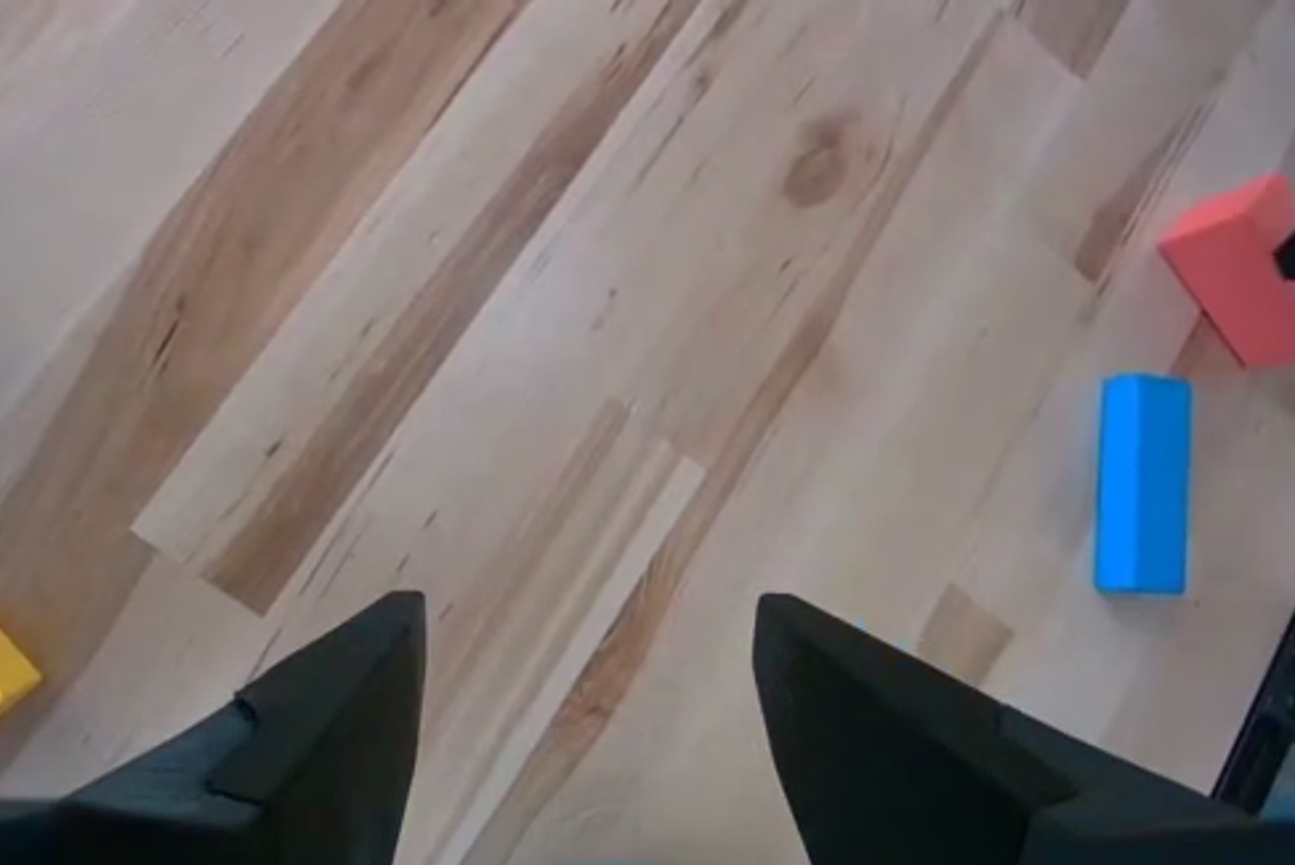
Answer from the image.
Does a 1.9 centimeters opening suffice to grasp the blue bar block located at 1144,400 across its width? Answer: No.
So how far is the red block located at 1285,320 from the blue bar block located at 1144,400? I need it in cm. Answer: Looks like 6.1 centimeters.
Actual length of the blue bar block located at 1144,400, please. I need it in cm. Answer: My estimate is 7.5 centimeters.
